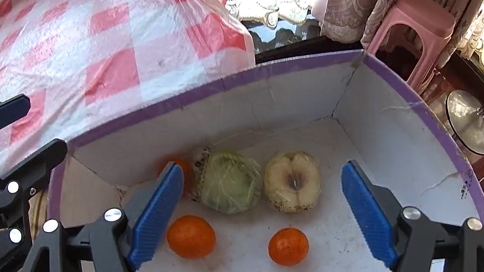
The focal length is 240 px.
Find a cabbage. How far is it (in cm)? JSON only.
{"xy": [229, 181], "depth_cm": 21.7}
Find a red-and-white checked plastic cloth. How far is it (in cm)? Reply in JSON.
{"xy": [100, 16], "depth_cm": 25.1}
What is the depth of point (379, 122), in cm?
23.9
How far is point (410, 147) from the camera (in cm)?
20.9
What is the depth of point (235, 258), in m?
0.204
